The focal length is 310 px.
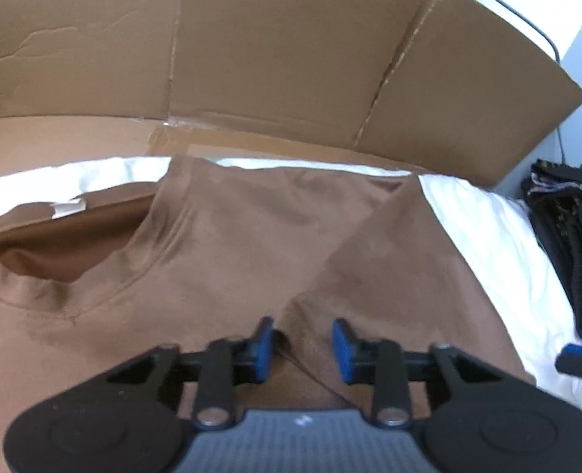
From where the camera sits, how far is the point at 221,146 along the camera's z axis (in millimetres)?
296

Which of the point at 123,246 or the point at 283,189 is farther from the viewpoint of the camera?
the point at 283,189

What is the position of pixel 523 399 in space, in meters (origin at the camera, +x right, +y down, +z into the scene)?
(0.055, 0.039, 0.049)

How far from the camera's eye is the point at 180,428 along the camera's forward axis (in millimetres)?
50

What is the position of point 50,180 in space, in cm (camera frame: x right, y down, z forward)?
(-19.6, -4.7, 18.8)

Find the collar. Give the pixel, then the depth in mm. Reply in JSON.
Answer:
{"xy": [70, 251], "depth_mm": 150}

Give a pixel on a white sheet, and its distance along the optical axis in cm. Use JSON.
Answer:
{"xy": [501, 251], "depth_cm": 26.6}

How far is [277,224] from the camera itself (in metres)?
0.20

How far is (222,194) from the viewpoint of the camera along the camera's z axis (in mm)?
200

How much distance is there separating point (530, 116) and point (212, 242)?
1.223 ft

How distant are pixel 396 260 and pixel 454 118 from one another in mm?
203

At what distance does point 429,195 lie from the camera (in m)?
0.29

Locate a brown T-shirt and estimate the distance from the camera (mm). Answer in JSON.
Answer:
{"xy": [223, 251], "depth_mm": 179}

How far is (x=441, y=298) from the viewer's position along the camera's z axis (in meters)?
0.20

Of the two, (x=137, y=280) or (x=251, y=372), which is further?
(x=137, y=280)

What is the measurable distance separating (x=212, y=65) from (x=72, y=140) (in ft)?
0.55

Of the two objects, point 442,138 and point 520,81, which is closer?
point 520,81

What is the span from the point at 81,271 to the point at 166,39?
22.8cm

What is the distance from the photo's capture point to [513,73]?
0.22 meters

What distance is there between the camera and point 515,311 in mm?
228
